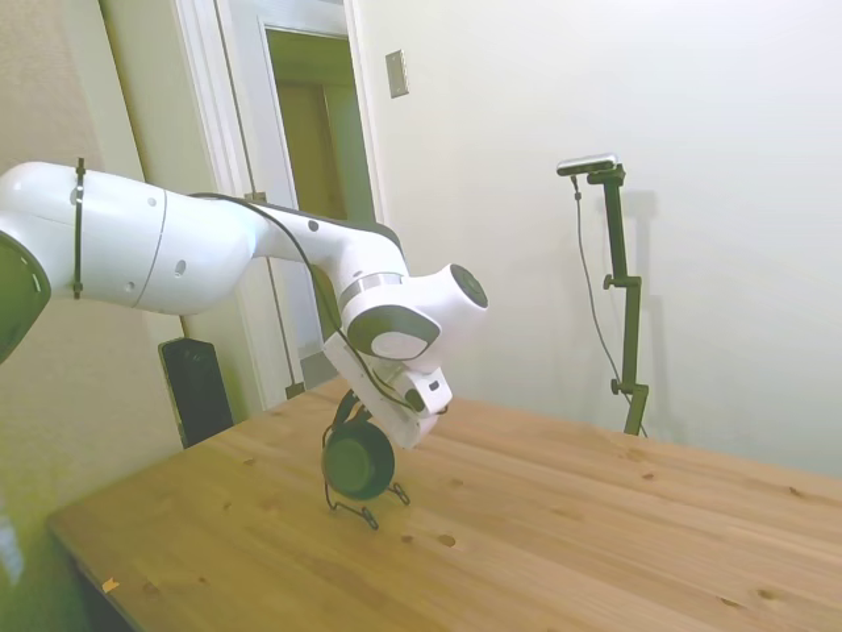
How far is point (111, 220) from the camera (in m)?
0.401
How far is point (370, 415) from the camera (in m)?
0.762
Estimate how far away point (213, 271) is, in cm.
45.1
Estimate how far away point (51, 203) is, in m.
0.382
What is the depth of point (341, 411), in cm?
79.3
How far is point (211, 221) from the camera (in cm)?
45.6
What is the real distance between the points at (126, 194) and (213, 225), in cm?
6.9
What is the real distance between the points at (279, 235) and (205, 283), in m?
0.142
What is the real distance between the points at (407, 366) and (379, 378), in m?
0.059
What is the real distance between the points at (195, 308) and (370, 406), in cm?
33.9
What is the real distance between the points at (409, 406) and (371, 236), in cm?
23.1
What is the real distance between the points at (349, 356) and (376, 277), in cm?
19.4
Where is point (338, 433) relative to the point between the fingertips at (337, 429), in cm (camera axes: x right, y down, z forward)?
0.5, 0.3, -1.5
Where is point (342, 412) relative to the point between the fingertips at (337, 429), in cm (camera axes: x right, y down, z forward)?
1.3, -3.3, -3.0
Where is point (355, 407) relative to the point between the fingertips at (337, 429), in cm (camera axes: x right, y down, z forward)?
3.4, -4.2, -3.8
